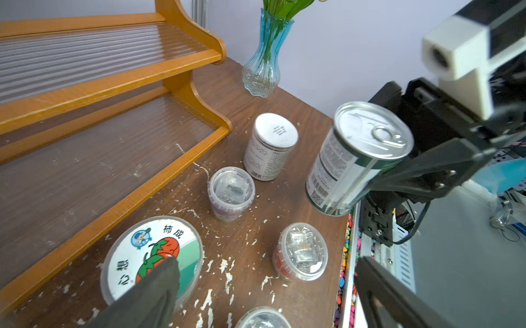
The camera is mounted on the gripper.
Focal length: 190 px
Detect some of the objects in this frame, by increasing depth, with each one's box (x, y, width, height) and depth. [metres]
round white plastic container: [100, 216, 103, 93]; 0.177 m
small clear plastic cup: [272, 222, 56, 59]; 0.249 m
small clear plastic cup: [208, 166, 47, 56]; 0.274 m
white can: [244, 113, 54, 68]; 0.316 m
blue glass vase: [242, 9, 52, 89]; 0.529 m

